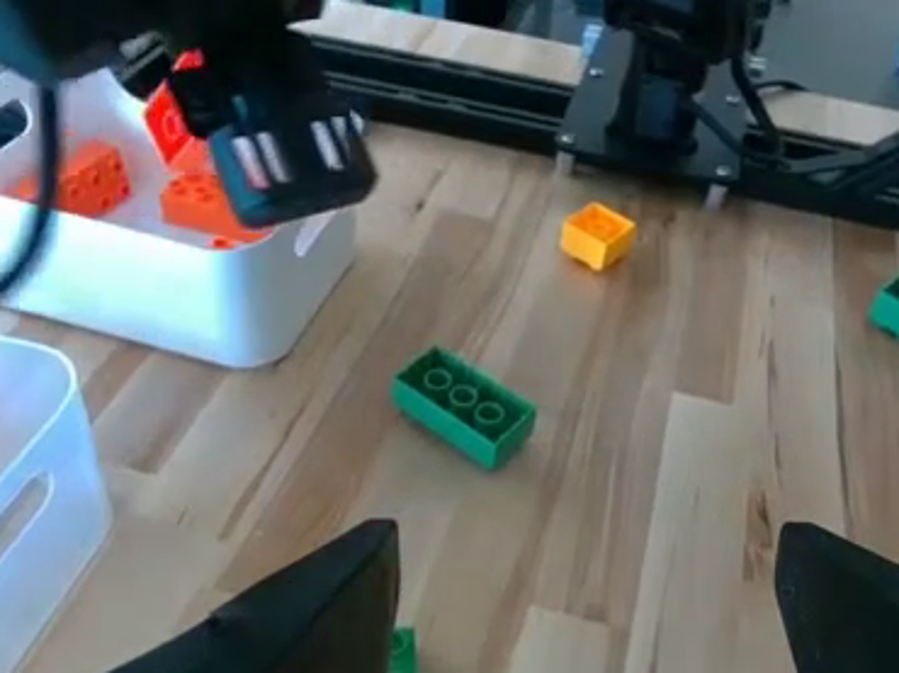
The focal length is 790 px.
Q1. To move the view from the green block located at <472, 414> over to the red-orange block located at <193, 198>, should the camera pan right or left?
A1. left

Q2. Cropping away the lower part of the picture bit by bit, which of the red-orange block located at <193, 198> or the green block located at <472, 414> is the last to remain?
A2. the red-orange block

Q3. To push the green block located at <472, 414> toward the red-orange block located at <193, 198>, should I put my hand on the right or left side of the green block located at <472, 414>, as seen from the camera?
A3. right

